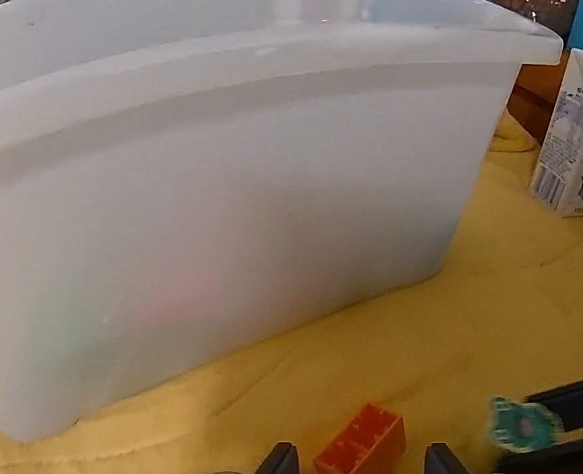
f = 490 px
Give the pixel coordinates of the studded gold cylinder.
I can't spot any studded gold cylinder.

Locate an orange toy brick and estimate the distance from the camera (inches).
[361, 456], 5.8 in

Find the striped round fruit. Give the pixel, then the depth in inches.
I don't see any striped round fruit in this image.

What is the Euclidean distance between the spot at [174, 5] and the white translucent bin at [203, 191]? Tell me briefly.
Between the spot at [174, 5] and the white translucent bin at [203, 191], the distance is 6.6 in.

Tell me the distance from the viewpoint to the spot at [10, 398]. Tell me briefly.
The spot at [10, 398] has a depth from the camera of 6.0 in.

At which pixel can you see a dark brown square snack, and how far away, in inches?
This image doesn't seem to have a dark brown square snack in it.

